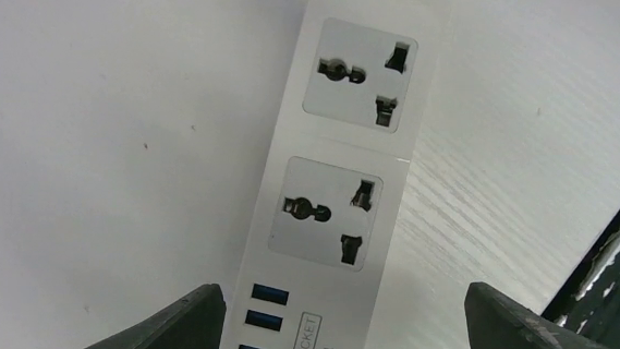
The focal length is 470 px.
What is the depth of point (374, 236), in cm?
16.4
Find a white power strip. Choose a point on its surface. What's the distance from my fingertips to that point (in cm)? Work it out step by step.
Where the fingertips would meet: at (344, 294), depth ≈ 14.9 cm
White power strip: at (339, 157), depth ≈ 16.2 cm
Ahead = object depth - fingertip depth = 16.2 - 14.9 = 1.3 cm
Right of the fingertips ≈ -0.2 cm
Down from the fingertips ≈ -4.5 cm
Total distance = sqrt(ahead^2 + right^2 + down^2) = sqrt(1.3^2 + (-0.2)^2 + (-4.5)^2) = 4.7 cm
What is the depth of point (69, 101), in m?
0.190
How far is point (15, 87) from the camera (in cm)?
18.9
